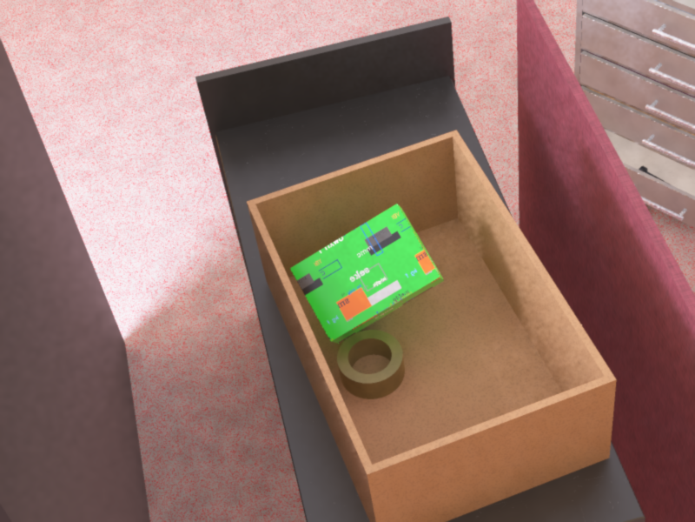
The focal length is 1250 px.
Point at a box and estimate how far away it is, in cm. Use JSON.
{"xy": [367, 274], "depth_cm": 213.6}
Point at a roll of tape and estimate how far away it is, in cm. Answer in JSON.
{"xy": [367, 347], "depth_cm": 220.5}
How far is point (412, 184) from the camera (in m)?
2.298
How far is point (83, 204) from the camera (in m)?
3.447
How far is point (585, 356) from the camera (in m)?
1.933
